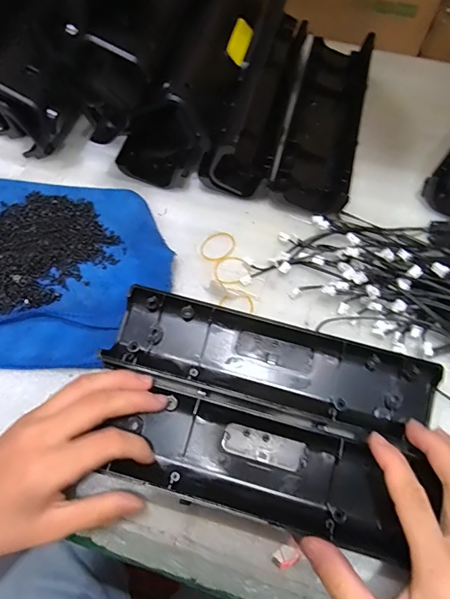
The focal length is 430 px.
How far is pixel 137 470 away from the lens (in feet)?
0.988

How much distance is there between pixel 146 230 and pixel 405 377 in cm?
24.5

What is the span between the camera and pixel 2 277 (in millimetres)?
357

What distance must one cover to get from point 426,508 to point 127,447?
0.180 meters

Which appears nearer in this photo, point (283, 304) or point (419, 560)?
point (419, 560)

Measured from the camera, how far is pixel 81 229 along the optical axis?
15.12 inches

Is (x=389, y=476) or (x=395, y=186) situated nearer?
(x=389, y=476)

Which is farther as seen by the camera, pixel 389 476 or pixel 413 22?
pixel 413 22

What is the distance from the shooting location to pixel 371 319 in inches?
13.87

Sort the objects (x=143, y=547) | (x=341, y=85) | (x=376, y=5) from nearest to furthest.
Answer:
(x=143, y=547) → (x=341, y=85) → (x=376, y=5)

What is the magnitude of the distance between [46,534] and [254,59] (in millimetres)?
404

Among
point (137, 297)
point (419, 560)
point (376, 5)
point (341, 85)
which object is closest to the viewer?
point (419, 560)

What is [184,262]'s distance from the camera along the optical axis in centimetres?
37.9

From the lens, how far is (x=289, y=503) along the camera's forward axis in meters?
0.295

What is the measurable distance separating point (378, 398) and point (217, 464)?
0.433 ft

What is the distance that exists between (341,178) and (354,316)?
0.127 meters

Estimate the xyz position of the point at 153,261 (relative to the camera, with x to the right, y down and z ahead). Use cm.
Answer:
(-6.2, -3.3, 36.6)

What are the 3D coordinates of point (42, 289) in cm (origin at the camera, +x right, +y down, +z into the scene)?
(-15.5, -0.9, 36.2)

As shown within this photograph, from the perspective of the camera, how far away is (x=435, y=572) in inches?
8.77

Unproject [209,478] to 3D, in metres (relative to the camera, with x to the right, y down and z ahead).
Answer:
(-0.011, 0.125, 0.298)

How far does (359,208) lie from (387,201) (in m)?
0.030

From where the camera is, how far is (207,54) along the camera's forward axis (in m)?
0.376

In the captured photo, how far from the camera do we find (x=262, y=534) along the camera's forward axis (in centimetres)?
28.9
